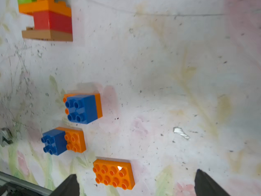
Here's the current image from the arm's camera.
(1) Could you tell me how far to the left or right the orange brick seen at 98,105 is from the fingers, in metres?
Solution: Left 0.052 metres.
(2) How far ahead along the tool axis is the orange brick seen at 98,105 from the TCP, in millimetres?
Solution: ~104 millimetres.
